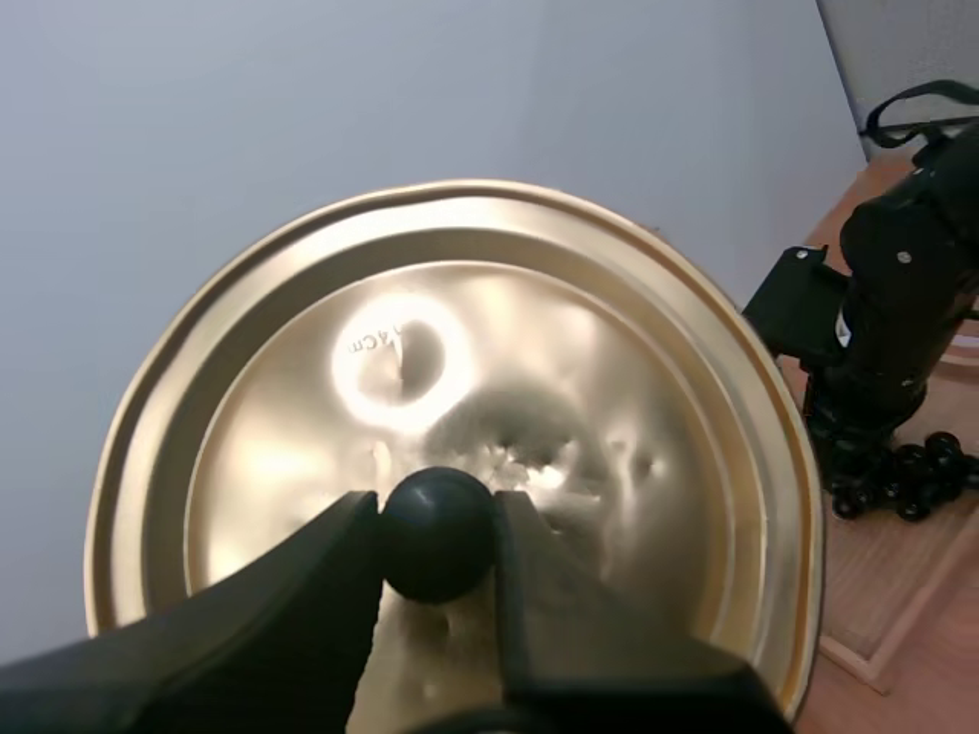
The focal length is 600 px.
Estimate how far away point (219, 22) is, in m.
0.368
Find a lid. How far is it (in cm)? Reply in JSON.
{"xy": [497, 329], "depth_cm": 15.0}
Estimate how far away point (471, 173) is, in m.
0.482
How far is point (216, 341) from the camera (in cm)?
15.0
